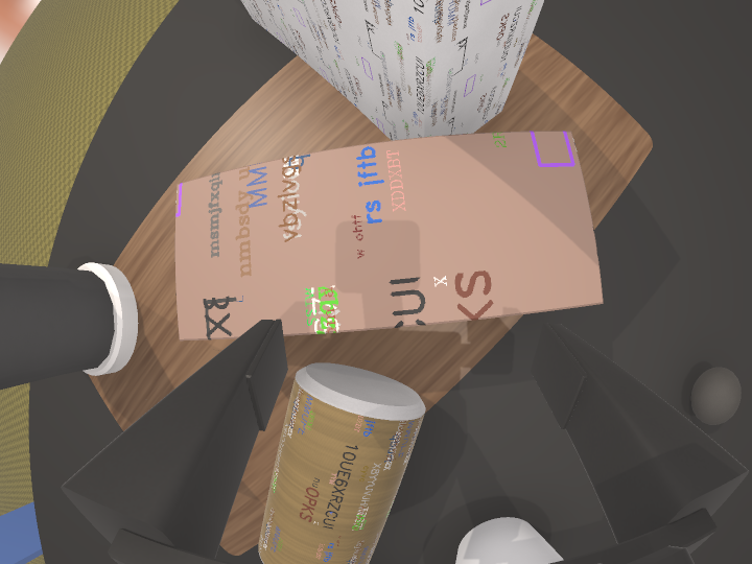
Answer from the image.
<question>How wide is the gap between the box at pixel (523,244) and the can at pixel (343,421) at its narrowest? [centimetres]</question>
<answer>approximately 1.7 centimeters</answer>
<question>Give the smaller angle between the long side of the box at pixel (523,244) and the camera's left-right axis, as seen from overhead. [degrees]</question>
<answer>approximately 5°</answer>
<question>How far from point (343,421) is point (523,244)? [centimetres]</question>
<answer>approximately 10.2 centimeters</answer>
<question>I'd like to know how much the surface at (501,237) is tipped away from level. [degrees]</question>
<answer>approximately 0°</answer>
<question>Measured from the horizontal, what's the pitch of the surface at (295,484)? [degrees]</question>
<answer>approximately 26°</answer>
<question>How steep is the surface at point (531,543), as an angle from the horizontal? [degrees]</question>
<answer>approximately 80°</answer>
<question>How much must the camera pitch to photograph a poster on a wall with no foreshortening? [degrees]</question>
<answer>approximately 82°</answer>
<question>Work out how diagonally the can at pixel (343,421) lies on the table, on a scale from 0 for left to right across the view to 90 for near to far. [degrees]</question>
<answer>approximately 74°</answer>
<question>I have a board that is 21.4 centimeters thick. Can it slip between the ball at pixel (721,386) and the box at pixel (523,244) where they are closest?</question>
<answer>no</answer>
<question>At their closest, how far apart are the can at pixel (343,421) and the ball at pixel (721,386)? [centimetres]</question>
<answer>approximately 19.0 centimeters</answer>
